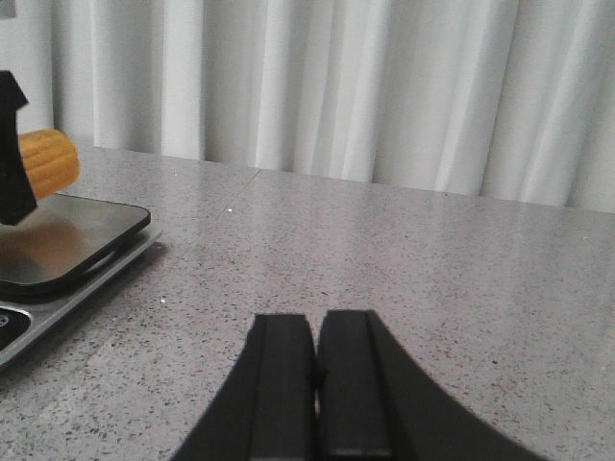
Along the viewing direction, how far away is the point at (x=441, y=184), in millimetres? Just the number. 718
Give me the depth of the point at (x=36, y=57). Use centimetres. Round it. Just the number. 70
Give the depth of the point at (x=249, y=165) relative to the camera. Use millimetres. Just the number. 767
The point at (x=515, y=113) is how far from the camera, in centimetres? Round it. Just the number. 70
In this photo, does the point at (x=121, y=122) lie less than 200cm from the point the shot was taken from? yes
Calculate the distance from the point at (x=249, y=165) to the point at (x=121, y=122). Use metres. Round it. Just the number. 0.20
